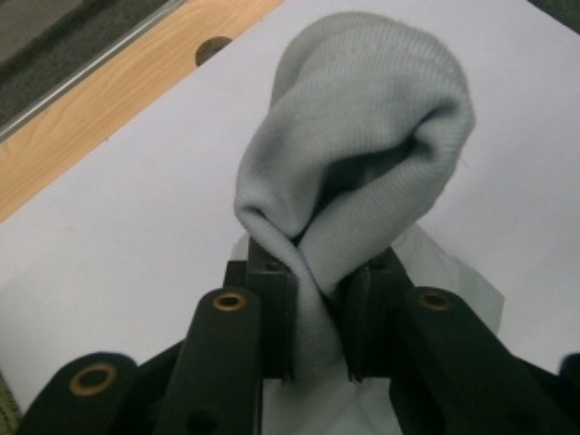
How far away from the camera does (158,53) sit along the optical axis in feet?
1.39

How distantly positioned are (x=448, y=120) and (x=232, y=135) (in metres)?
0.32

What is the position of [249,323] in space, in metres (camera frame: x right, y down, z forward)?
(-0.007, 0.018, 0.067)

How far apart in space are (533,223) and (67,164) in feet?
1.43

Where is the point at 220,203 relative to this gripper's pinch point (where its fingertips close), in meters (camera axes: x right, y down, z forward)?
(-0.066, -0.020, 0.237)

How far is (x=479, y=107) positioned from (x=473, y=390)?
36.2 centimetres

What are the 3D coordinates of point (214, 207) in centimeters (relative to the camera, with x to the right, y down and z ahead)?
(-6.8, -0.9, 35.0)

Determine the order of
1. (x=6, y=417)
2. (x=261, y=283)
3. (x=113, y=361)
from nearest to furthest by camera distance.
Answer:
(x=113, y=361) < (x=261, y=283) < (x=6, y=417)

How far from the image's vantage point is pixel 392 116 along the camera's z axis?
0.229 feet

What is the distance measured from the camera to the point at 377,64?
0.07m

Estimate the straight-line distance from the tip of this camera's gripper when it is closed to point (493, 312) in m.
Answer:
0.25

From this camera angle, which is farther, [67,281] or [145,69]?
[145,69]

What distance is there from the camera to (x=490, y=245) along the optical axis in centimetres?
32.6

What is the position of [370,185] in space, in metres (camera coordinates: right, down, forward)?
(0.016, -0.006, 0.079)

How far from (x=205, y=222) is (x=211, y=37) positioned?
0.22 m

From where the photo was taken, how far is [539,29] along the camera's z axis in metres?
0.38

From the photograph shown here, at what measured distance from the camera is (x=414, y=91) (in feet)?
0.22

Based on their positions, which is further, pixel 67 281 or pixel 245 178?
pixel 67 281

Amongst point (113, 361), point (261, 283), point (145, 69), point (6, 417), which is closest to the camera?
point (113, 361)

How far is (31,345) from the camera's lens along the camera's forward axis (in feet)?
1.07

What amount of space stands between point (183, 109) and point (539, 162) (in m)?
0.32

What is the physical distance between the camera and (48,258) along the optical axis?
34.6 cm

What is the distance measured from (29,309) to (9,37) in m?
1.25

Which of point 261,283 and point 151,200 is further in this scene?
point 151,200

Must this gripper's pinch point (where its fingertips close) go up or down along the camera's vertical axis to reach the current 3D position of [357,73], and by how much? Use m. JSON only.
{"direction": "up", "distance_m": 0.033}

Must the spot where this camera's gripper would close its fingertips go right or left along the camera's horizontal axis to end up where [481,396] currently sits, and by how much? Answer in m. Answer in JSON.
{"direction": "right", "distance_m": 0.021}

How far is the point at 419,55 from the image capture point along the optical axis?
0.225ft
